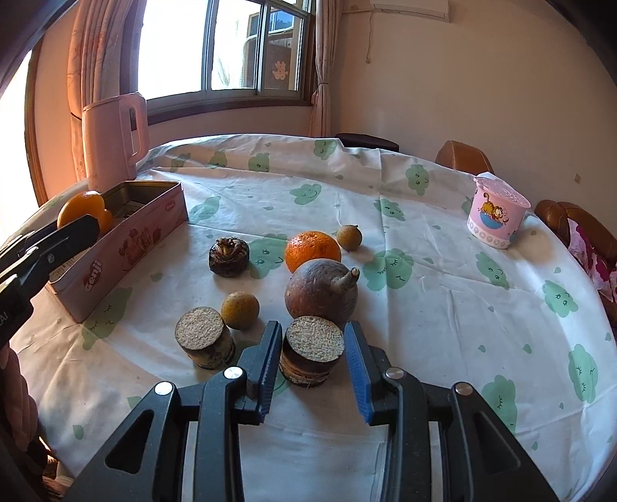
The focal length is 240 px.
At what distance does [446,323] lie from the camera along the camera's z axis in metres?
0.170

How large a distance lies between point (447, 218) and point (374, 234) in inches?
6.66

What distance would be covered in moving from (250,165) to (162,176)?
18.6cm

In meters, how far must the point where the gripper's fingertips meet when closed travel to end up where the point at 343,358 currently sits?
0.033

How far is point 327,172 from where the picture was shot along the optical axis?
380 millimetres

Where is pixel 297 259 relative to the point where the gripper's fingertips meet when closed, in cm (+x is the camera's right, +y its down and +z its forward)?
(-1.2, -4.2, 5.5)

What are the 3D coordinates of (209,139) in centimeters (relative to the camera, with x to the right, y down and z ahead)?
(-22.0, -27.2, 42.6)

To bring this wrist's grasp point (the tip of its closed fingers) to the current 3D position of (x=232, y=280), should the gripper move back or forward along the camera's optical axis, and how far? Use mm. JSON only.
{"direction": "forward", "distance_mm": 64}

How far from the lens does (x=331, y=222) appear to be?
281mm

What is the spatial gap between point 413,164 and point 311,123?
2107 millimetres

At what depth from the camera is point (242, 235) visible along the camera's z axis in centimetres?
24.6

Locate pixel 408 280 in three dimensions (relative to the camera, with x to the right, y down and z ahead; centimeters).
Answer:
(9.0, 1.3, 20.5)

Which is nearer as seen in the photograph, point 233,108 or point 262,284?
point 262,284

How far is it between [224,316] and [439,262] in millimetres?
221

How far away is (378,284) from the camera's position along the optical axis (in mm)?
198

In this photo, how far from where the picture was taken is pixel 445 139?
1.811 meters

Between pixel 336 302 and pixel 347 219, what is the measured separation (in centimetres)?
17.0

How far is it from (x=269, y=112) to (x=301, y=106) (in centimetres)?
45.9

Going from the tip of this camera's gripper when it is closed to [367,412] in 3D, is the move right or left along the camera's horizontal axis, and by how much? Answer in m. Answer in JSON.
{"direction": "right", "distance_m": 0.018}

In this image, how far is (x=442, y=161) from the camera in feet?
4.337

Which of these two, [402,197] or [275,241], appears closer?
[275,241]

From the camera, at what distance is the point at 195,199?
310mm

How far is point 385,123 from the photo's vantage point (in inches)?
79.86

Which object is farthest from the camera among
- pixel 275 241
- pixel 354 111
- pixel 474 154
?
pixel 354 111

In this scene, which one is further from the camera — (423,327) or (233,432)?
(423,327)

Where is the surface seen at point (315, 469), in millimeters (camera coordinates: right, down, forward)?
(2, 104, 88)

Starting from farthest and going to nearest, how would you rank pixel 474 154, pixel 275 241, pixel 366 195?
pixel 474 154, pixel 366 195, pixel 275 241
